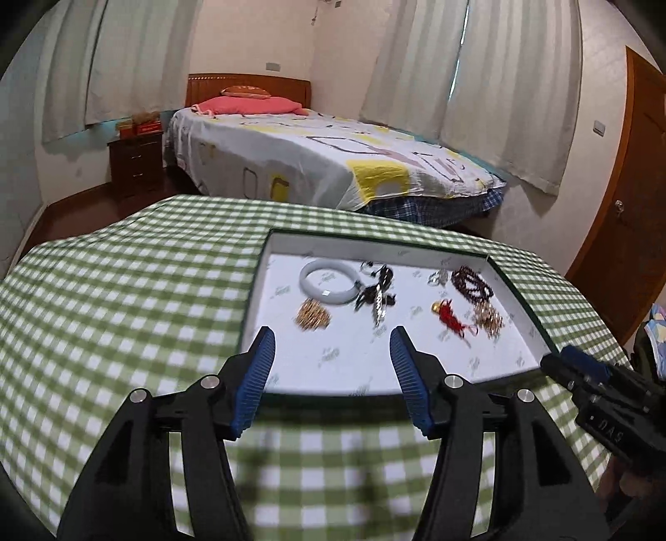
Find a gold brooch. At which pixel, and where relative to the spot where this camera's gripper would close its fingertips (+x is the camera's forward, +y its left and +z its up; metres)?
(489, 318), offset (0.139, -0.192, -0.027)

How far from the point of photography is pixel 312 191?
585 millimetres

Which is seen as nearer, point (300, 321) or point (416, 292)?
point (300, 321)

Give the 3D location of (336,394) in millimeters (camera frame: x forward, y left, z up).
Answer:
(148, -2, -80)

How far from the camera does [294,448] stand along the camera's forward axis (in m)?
0.143

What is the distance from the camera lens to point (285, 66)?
2064mm

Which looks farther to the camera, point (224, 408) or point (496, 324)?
point (496, 324)

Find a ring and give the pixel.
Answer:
(437, 276)

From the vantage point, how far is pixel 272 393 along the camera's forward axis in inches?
5.64

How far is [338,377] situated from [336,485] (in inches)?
3.57

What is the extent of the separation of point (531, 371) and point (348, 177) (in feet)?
1.523

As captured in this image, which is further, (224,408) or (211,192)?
(211,192)

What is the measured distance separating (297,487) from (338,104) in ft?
9.071

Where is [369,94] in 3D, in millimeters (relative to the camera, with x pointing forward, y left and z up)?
(1848, -313, 1514)

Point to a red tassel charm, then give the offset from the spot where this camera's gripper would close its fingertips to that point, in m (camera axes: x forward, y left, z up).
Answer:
[449,318], offset (0.138, -0.133, -0.022)

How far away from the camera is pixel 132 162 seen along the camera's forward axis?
1.353 meters

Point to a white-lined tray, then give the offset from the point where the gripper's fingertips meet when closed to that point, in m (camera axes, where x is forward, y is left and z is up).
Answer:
(354,249), offset (0.200, -0.027, 0.059)

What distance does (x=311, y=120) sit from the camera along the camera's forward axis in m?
1.443

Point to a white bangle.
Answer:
(329,283)

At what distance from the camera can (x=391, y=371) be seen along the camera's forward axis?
0.686 ft

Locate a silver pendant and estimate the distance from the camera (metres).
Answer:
(379, 295), 0.272 metres

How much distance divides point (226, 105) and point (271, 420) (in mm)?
2089

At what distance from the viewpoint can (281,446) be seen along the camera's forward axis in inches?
5.61
